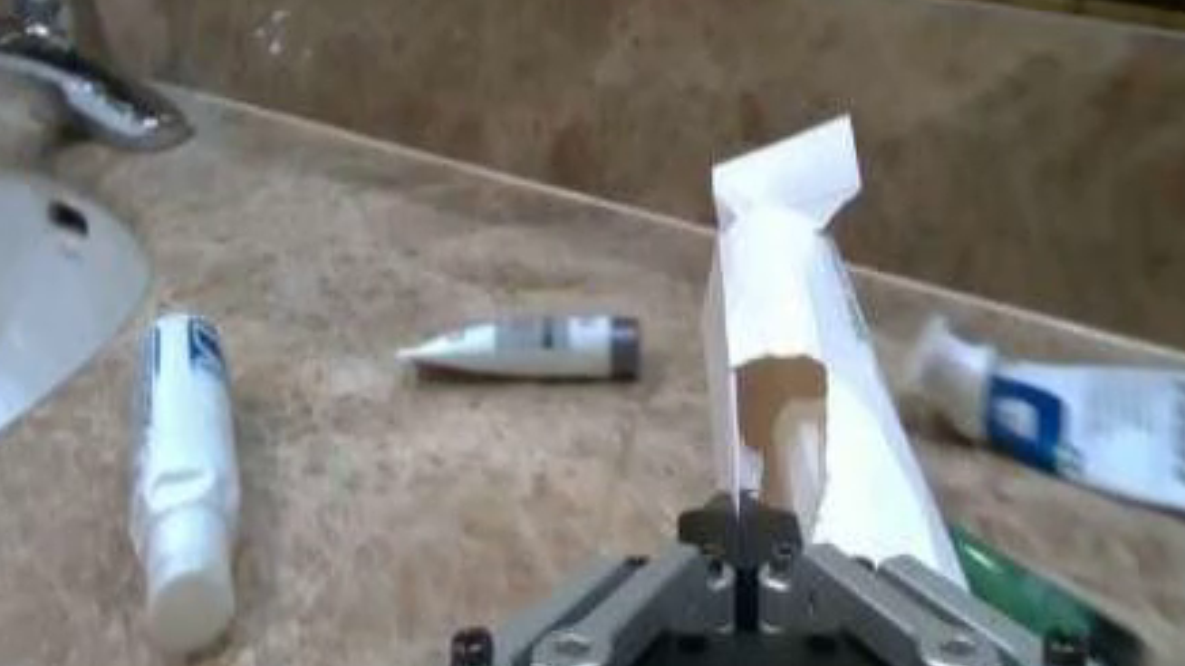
Question: Next: overall length of the small white tube seen at 183,479. [millimetres]
Answer: Approx. 129 mm.

Question: depth from camera for the small white tube seen at 183,479
[millimetres]
Answer: Approx. 326 mm.

